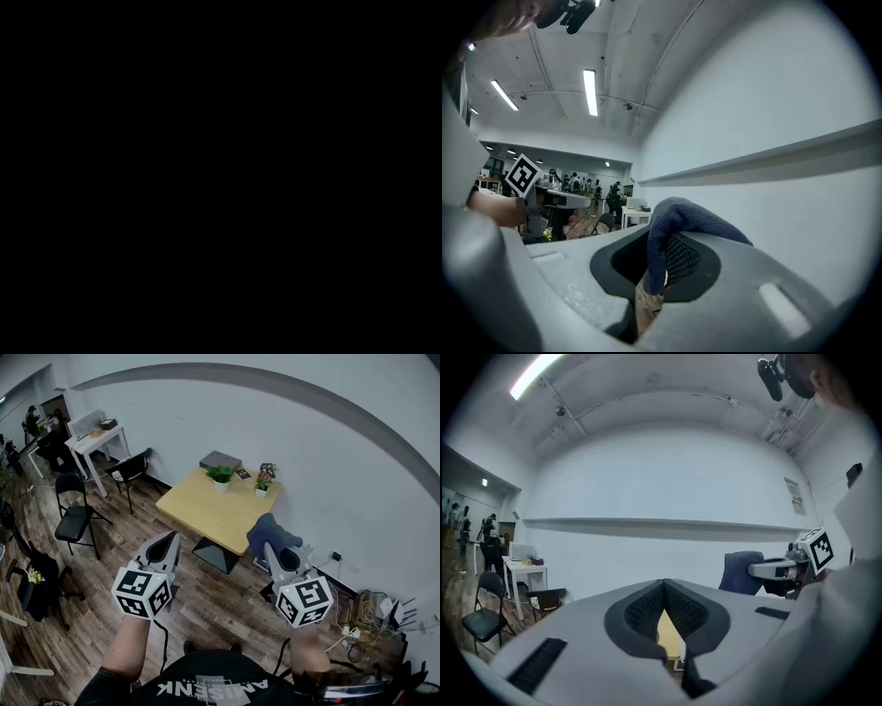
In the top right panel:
[request] I want to know how far the spot at pixel column 686, row 155 is from the camera. Measure in feet. Digits only.
[reply] 4
[request] Taking 7 feet as the threshold, is the spot at pixel column 589, row 167 beyond it from the camera? Reply YES or NO.
[reply] YES
[request] distance camera the spot at pixel column 597, row 162
Measure in feet. Digits only.
[reply] 14
[request] how far between the cloth at pixel column 682, row 219 and the spot at pixel column 619, row 156
Measure in feet. Digits only.
[reply] 12
[request] From the camera's point of view, which is nearer: the cloth at pixel column 682, row 219 or the spot at pixel column 596, row 196?
[reply] cloth at pixel column 682, row 219
[request] What is the depth value of the spot at pixel column 619, row 156 (feet)? Digits only.
[reply] 11
[request] Give an estimate of the distance between the spot at pixel column 596, row 196 and the spot at pixel column 686, row 155. Measure in feet. Digits only.
[reply] 15
